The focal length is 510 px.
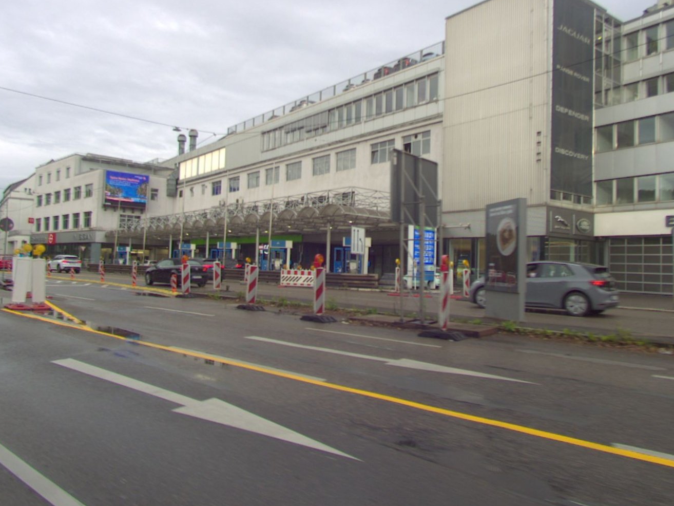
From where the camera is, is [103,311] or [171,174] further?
[171,174]

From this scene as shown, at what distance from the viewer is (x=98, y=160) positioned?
77529 mm

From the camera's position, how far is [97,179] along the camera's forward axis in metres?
69.1

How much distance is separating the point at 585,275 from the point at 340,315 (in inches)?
278

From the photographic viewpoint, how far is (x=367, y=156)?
43426 millimetres

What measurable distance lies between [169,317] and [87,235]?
66.4m

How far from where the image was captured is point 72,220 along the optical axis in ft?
247

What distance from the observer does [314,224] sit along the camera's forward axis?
135 feet

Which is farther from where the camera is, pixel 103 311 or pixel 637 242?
pixel 637 242

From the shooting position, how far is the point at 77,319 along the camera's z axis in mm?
10537

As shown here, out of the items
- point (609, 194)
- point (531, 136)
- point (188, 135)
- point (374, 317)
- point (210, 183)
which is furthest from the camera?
point (188, 135)

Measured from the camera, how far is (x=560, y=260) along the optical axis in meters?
14.9

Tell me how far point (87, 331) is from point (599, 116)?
213ft

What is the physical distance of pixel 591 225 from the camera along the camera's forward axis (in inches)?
1324

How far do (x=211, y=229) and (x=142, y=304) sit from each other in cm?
3764

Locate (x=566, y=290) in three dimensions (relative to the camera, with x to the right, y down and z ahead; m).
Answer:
(6.45, 1.01, 14.59)

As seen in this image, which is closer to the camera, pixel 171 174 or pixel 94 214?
pixel 94 214

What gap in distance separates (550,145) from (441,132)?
818 cm

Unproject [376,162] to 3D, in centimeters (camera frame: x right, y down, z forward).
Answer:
(325, -736, 4262)

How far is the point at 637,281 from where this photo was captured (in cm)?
1377

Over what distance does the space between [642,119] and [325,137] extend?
2552 cm

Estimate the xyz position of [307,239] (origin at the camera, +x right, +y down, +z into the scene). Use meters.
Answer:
(-2.89, -1.31, 49.11)

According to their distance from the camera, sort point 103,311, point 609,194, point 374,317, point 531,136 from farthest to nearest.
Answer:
point 609,194 → point 531,136 → point 103,311 → point 374,317
